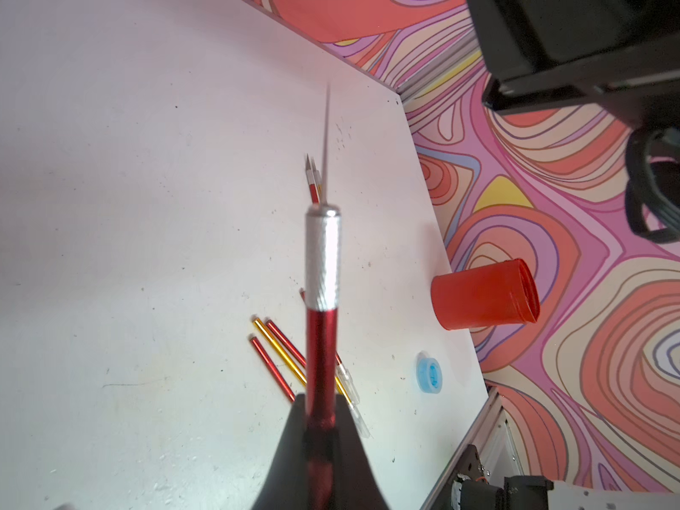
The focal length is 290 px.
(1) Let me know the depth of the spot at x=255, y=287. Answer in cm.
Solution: 29.5 cm
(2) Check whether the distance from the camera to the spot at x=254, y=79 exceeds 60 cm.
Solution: no
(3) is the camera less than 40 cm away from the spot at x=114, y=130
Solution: yes
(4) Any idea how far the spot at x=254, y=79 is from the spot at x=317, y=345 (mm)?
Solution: 400 mm
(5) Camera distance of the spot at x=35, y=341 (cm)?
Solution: 16.6 cm
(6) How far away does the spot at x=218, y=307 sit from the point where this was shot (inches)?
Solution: 10.2 in
